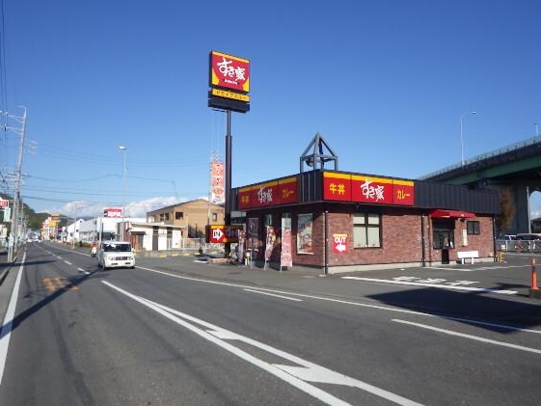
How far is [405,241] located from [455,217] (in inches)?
156

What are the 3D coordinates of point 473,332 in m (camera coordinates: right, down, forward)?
(3.95, 2.51, 8.44)

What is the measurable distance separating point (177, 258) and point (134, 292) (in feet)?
72.8

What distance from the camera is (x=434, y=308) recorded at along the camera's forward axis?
11138mm

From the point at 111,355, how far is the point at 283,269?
16546mm

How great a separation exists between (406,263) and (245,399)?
20.8 metres

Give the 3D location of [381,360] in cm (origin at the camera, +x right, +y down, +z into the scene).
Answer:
(165, 234, 645)

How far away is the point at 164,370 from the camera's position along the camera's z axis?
599 cm

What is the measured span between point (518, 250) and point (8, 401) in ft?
150

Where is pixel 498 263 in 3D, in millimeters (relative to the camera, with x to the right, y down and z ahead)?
(14216, 3797, 27042)

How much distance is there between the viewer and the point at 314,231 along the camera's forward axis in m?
21.9

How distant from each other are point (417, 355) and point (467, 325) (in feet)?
9.93

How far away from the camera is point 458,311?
422 inches

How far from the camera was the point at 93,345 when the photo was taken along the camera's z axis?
7439 mm

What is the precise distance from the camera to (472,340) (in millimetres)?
7719

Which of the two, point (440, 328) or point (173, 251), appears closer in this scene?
point (440, 328)

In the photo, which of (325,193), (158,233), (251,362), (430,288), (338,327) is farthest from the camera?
(158,233)

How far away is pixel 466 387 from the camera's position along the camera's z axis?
17.5ft

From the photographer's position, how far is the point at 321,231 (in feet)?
70.2

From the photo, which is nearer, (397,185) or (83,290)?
(83,290)

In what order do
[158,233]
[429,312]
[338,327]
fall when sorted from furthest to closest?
[158,233] → [429,312] → [338,327]

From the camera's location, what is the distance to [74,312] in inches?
423

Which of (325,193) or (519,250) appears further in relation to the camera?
(519,250)
